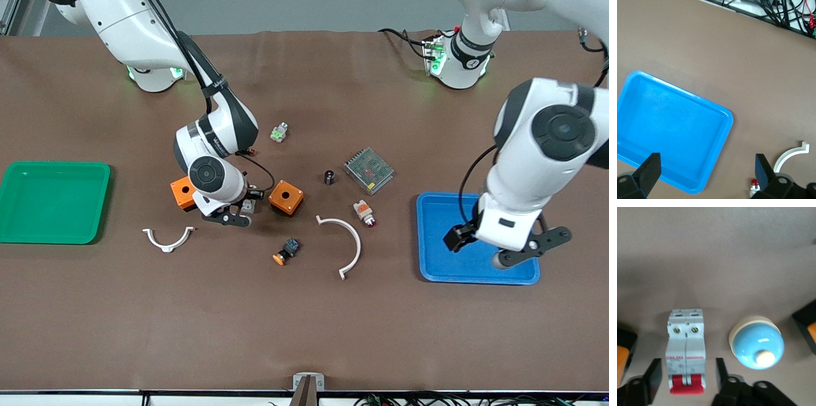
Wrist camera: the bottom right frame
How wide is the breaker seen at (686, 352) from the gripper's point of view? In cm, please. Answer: 3.6cm
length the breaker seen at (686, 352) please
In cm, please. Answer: 8.9cm
